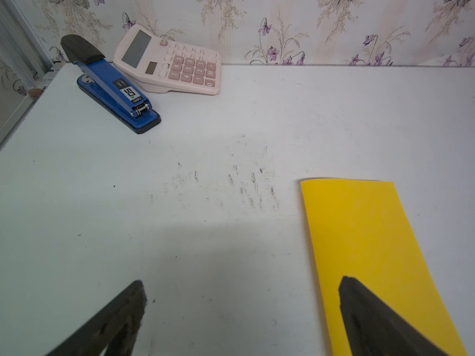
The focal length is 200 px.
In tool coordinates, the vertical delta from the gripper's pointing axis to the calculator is 9.2 cm up.
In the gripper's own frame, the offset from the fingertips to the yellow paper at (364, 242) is 11.2 cm to the right, 4.9 cm down and 7.8 cm forward.
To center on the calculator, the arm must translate left.
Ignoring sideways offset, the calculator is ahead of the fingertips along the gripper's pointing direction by 27.6 cm.
